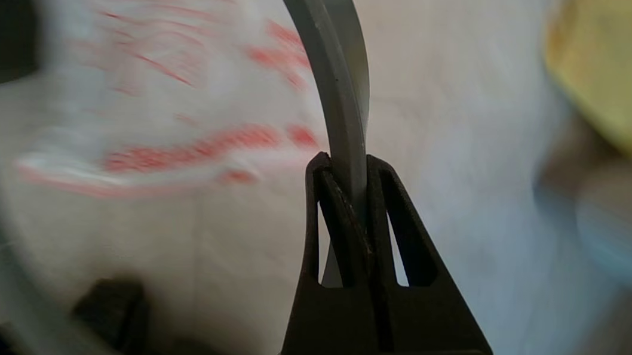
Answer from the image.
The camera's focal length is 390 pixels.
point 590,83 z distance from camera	492 mm
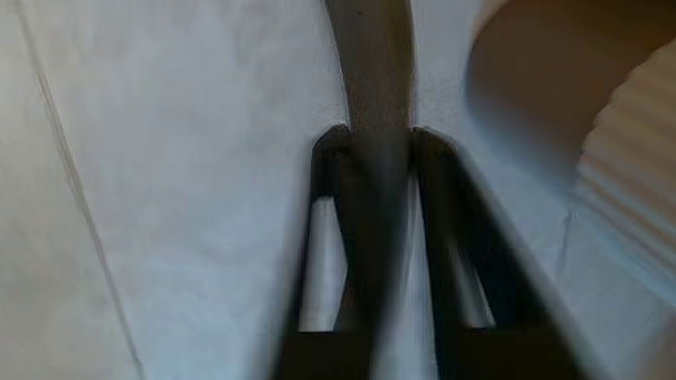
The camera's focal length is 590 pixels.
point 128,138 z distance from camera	285 mm
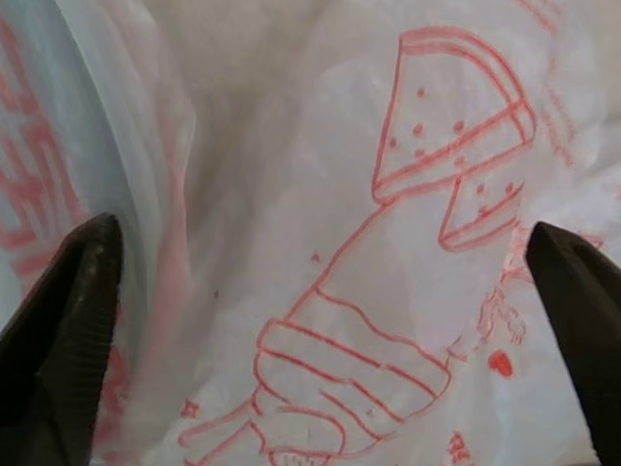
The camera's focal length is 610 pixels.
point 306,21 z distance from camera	268 mm
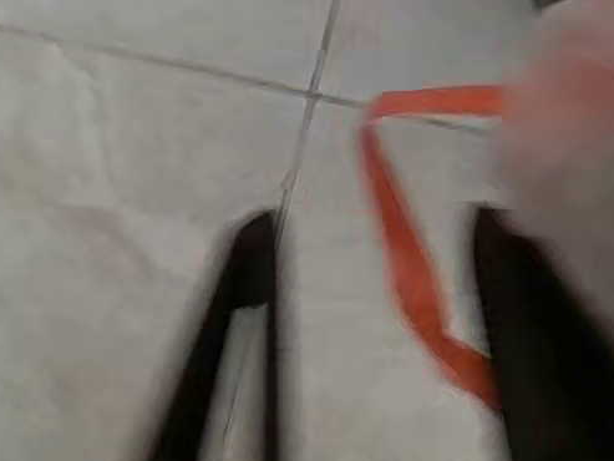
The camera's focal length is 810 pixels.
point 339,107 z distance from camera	360 mm
